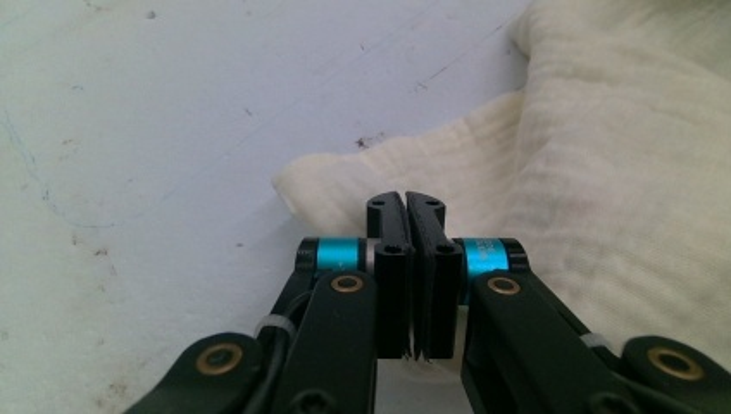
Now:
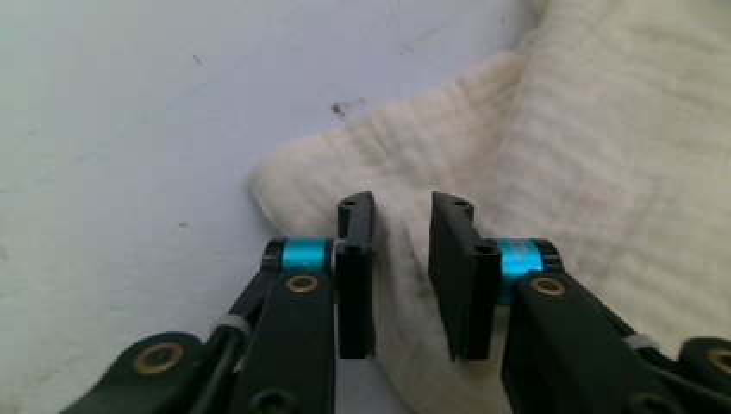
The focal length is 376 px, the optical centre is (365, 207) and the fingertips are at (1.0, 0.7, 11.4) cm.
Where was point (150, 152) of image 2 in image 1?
[214, 189]
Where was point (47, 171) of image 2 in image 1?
[141, 208]
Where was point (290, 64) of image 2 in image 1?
[322, 109]
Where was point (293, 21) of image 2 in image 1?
[324, 73]
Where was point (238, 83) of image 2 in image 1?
[281, 128]
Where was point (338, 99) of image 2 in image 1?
[363, 134]
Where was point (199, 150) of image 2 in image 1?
[251, 185]
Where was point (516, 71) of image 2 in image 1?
[518, 110]
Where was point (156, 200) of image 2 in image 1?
[219, 226]
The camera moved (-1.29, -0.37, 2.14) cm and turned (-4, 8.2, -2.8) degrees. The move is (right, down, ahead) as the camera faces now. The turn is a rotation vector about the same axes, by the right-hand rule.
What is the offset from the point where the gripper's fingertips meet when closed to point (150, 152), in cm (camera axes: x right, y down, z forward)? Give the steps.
Match in image 1: (214, 189)
Lens distortion: small
With the camera's turn undone = (214, 189) rotated by (4, -8.2, 2.8) degrees = (148, 151)
Shift in x = 148 − 150 = -2 px, too small to triangulate
Estimated depth ≈ 12.6 cm
Right of the camera = (x − centre x) × depth / focal length = (150 − 365) × 12.6 / 376 = -7.2 cm
Down from the camera = (y − centre y) × depth / focal length = (152 − 207) × 12.6 / 376 = -1.8 cm
From the fingertips = (right, down, depth) − fingertips = (-7.2, -1.8, 12.6) − (1.0, 0.7, 11.4) = (-8.2, -2.5, 1.2) cm
Between the fingers? no
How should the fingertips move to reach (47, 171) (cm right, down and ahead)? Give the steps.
Match in image 1: (141, 208)
Lens distortion: small
With the camera's turn undone = (141, 208) rotated by (4, -8.2, 2.8) degrees = (61, 167)
Shift in x = 61 − 47 = 14 px
Pixels from centre = 61 − 365 = -304 px
Depth = (focal length × move right − pixels from centre × move ahead) / shift = (376 × (-1.29) − (-304) × 2.14) / 14 = (-485.04 − (-650.56)) / 14 = 165.52 / 14 = 11.8 cm
Right of the camera = (x − centre x) × depth / focal length = (47 − 365) × 11.8 / 376 = -10.0 cm
Down from the camera = (y − centre y) × depth / focal length = (171 − 207) × 11.8 / 376 = -1.1 cm
From the fingertips = (right, down, depth) − fingertips = (-10.0, -1.1, 11.8) − (1.0, 0.7, 11.4) = (-11.0, -1.8, 0.4) cm
Between the fingers? no
